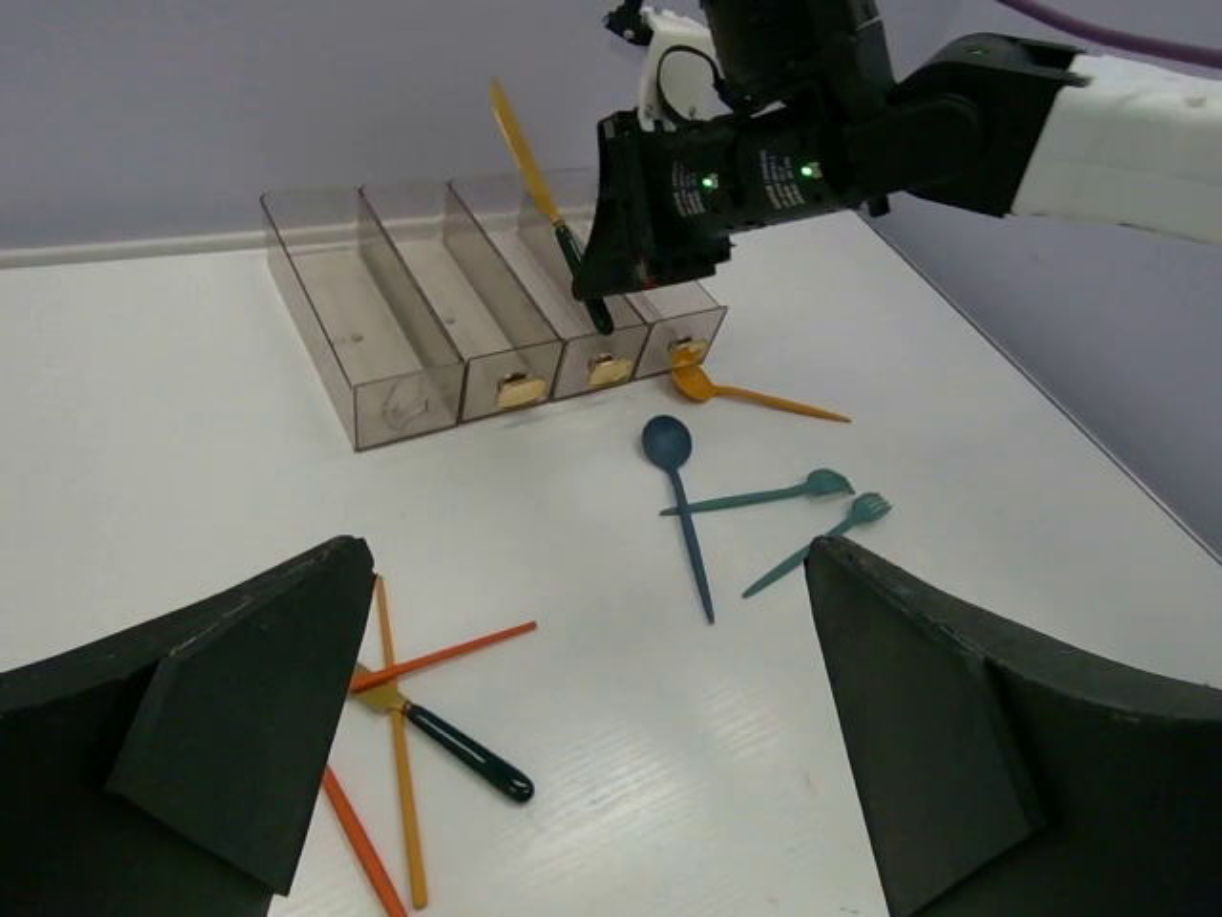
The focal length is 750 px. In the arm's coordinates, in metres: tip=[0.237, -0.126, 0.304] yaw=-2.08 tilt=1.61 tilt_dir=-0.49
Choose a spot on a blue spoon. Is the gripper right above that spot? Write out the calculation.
Blue spoon: pixel (663, 438)
Going straight down, the gripper lands at: (464, 893)
Offset right in the image ~ 0.110 m
Offset up in the image ~ 0.319 m
Image right, in the arm's axes = (cos(yaw), sin(yaw)) = (cos(-2.08), sin(-2.08)) = (-0.487, -0.873)
Image up, in the arm's axes = (-sin(yaw), cos(yaw)) = (0.873, -0.487)
Move = offset right * image right + offset up * image up = 0.110 * (-0.487, -0.873) + 0.319 * (0.873, -0.487) = (0.225, -0.251) m
New position = tip + move = (0.237, -0.126) + (0.225, -0.251) = (0.462, -0.377) m
Length of the move = sqrt(0.225**2 + (-0.251)**2) = 0.337 m
Lined up (within 0.02 m)? 0.337 >= 0.02, so no
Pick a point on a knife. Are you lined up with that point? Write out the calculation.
Knife: pixel (384, 698)
Going straight down, the gripper lands at: (464, 893)
Offset right in the image ~ -0.057 m
Offset up in the image ~ 0.094 m
Image right, in the arm's axes = (cos(yaw), sin(yaw)) = (cos(-2.08), sin(-2.08)) = (-0.487, -0.873)
Image up, in the arm's axes = (-sin(yaw), cos(yaw)) = (0.873, -0.487)
Move = offset right * image right + offset up * image up = -0.057 * (-0.487, -0.873) + 0.094 * (0.873, -0.487) = (0.110, 0.004) m
New position = tip + move = (0.237, -0.126) + (0.110, 0.004) = (0.347, -0.122) m
Length of the move = sqrt(0.110**2 + 0.004**2) = 0.110 m
Lined up (within 0.02 m)? 0.110 >= 0.02, so no
